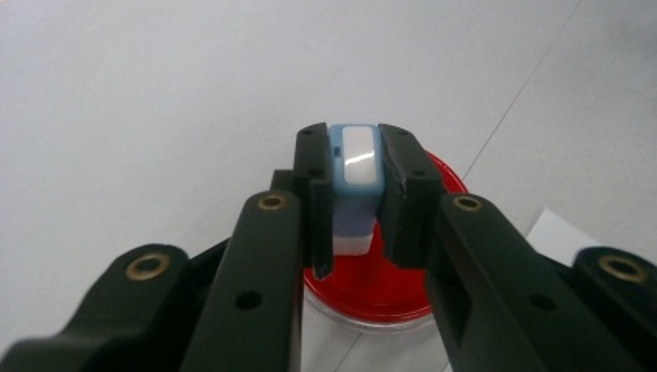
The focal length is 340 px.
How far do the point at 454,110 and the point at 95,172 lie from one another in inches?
7.00

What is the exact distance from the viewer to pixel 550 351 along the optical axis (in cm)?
4.4

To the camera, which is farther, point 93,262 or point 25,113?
point 25,113

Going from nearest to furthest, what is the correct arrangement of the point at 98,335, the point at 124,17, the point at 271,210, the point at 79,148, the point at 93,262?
the point at 98,335 → the point at 271,210 → the point at 93,262 → the point at 79,148 → the point at 124,17

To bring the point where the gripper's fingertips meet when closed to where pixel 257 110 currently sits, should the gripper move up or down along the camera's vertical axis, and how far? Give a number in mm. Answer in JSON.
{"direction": "up", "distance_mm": 34}

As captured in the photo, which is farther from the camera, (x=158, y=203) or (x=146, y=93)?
(x=146, y=93)

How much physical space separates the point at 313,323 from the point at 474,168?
10.0 centimetres

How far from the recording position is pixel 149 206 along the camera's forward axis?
0.149 m

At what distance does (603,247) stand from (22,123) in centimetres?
23.8

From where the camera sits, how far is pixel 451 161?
0.518 ft

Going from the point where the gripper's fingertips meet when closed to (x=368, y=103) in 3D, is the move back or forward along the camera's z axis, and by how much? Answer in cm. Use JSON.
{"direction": "forward", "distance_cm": 6.7}

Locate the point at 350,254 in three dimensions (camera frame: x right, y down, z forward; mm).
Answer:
(8, 25, 124)

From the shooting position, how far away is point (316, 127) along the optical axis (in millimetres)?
110

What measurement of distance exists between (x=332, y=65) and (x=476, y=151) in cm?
8.9

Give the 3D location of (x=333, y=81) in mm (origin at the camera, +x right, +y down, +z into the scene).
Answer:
(3, -57, 181)

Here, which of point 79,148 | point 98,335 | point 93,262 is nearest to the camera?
point 98,335

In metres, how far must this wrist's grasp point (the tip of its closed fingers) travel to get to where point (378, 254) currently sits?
0.037

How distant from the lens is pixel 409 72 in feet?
0.604

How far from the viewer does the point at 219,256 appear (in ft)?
0.244

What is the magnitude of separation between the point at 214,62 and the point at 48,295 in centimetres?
13.4

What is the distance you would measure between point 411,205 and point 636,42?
8.32 inches

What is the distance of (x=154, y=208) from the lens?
14.8cm

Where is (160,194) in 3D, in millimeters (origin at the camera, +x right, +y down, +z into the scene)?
(-76, 4, 151)

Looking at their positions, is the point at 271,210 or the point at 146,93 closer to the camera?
the point at 271,210

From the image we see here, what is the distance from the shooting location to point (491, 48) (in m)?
0.192

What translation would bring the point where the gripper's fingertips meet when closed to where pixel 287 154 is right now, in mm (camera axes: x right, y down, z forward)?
(-24, -11, 53)

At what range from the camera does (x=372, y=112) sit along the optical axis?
0.563 feet
